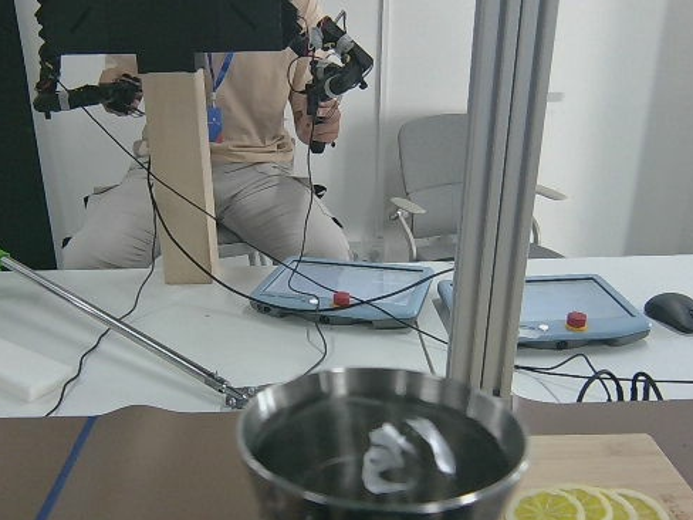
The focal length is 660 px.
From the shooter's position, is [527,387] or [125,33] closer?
[527,387]

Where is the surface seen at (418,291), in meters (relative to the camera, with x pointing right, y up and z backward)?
(0.124, -0.056, -1.153)

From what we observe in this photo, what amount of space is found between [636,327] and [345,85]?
24.96 inches

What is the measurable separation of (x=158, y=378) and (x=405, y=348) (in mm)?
376

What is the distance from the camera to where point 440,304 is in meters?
1.175

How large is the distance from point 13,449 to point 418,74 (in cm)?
212.1

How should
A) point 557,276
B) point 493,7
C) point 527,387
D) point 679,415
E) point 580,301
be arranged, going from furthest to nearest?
point 557,276 → point 580,301 → point 527,387 → point 679,415 → point 493,7

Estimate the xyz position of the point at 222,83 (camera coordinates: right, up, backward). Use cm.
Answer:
(-31.4, 44.6, -167.6)

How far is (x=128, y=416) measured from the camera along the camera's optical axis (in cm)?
66.1

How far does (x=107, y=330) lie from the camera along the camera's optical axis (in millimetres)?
1076

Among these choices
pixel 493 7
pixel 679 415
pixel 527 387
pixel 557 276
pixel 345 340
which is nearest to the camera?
pixel 493 7

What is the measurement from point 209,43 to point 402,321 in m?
0.568

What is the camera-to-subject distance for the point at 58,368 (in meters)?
0.935

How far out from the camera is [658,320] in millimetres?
1122

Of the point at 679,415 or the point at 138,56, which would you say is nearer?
the point at 679,415

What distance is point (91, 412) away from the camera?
2.813ft

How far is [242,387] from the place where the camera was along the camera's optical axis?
924 mm

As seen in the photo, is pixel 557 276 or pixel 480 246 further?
pixel 557 276

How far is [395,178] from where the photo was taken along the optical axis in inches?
102.22

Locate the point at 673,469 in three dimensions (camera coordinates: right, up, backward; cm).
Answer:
(28.2, -18.1, -57.4)

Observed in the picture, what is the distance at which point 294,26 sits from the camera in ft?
3.770

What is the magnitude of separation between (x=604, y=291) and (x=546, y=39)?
2.345 feet

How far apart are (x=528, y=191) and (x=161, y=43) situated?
772 millimetres
